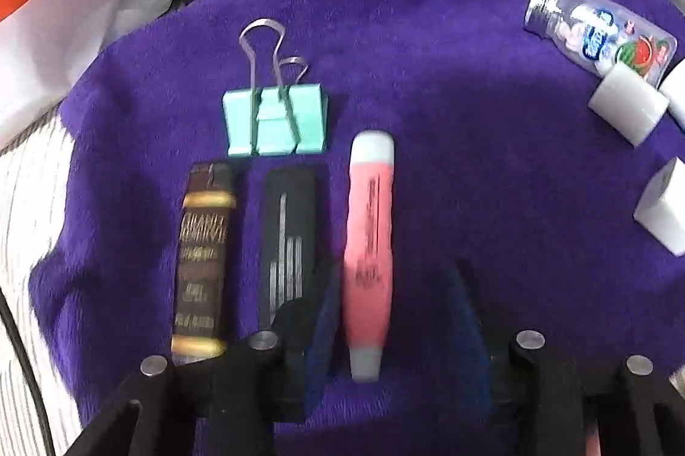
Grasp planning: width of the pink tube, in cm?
1.6 cm.
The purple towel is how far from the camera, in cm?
14.7 cm.
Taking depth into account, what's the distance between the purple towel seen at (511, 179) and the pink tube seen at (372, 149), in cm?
5.7 cm.
